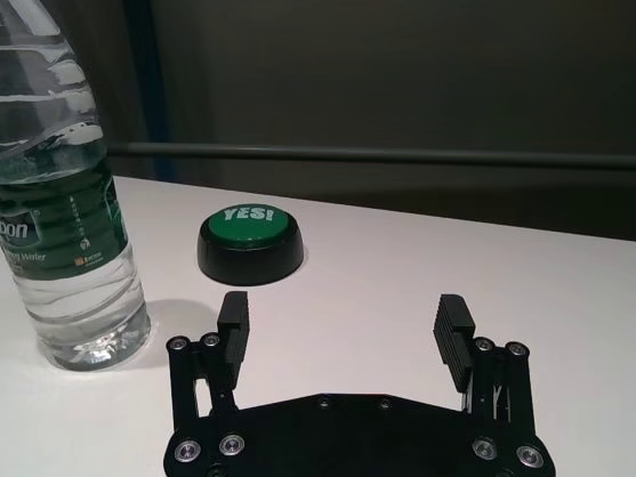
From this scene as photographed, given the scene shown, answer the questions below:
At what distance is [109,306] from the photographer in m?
0.265

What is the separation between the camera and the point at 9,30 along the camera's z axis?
0.188 meters

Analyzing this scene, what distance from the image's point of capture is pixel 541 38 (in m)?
0.639

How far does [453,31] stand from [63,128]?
60.1 cm

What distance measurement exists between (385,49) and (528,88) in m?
0.220

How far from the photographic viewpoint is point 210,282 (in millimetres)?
367

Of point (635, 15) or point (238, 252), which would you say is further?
point (635, 15)

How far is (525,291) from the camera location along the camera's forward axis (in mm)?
353

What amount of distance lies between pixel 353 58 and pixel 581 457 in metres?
0.636

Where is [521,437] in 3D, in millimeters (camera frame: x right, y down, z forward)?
(47, 46, 104)

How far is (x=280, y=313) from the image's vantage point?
1.083 ft

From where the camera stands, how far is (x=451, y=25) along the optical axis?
651mm

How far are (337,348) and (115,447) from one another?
0.461 feet

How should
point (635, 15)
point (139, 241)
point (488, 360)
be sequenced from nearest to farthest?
point (488, 360)
point (139, 241)
point (635, 15)

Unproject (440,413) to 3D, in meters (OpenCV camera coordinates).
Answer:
(0.030, 0.043, 0.109)

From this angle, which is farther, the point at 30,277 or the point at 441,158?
the point at 441,158

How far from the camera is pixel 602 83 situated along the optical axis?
0.649 metres

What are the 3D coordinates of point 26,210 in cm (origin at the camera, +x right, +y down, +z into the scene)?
(-14.1, -1.4, 21.4)

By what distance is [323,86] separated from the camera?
2.450 ft

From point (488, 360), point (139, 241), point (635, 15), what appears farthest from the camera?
point (635, 15)

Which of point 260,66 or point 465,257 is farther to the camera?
point 260,66

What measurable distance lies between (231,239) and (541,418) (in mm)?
242

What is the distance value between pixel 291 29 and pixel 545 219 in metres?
0.517
